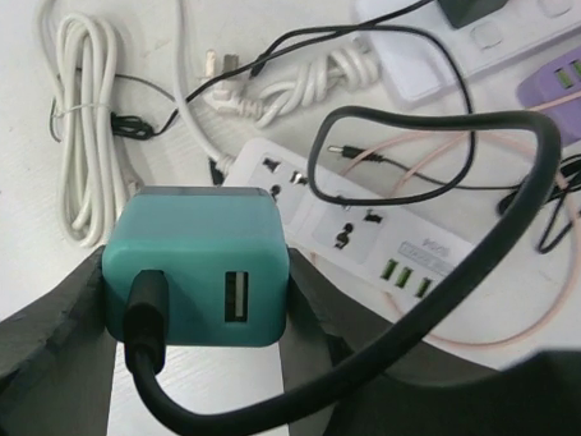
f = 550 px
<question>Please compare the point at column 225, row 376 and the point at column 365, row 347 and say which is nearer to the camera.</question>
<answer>The point at column 365, row 347</answer>
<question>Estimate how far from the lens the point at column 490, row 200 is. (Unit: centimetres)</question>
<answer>Roughly 36.9 centimetres</answer>
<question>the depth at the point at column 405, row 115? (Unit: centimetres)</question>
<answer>Roughly 35.7 centimetres</answer>
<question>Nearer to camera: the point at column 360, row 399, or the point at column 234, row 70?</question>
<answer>The point at column 360, row 399</answer>
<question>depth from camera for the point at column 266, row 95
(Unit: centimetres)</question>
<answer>Roughly 36.9 centimetres</answer>
